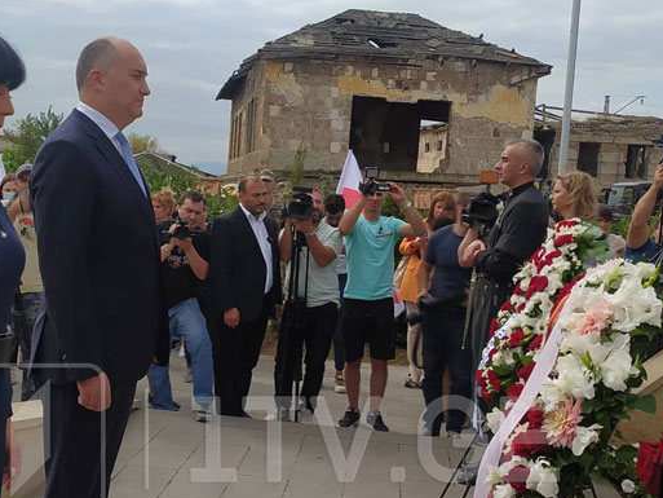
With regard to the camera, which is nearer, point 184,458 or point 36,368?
point 36,368

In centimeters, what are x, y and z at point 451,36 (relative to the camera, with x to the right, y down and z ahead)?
(323, -580, 2450)

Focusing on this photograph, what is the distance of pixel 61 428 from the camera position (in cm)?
283

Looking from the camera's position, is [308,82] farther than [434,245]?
Yes

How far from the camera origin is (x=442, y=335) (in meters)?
6.69

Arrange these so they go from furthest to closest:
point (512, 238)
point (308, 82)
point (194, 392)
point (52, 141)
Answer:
point (308, 82), point (194, 392), point (512, 238), point (52, 141)

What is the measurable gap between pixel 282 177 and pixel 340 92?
292 centimetres

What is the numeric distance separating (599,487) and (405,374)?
4.53 metres

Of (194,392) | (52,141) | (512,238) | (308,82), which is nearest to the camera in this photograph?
(52,141)

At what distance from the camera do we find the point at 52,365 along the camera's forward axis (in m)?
2.80

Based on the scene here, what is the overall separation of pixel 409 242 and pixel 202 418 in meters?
2.95

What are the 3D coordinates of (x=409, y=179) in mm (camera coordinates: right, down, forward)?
(1958, -1799, 22918)

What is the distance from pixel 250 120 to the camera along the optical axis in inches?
969

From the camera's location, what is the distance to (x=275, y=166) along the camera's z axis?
2202cm

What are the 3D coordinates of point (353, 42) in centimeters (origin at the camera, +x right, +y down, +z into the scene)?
(54, -540, 2307)

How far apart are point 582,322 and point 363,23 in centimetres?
2265

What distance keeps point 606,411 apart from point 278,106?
19.5 m

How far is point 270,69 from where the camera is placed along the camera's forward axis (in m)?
21.9

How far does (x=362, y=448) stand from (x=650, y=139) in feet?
94.8

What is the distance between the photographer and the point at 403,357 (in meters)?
11.7

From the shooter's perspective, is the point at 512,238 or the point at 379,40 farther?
the point at 379,40

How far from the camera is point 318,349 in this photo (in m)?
7.13

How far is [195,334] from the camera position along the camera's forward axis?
6766mm
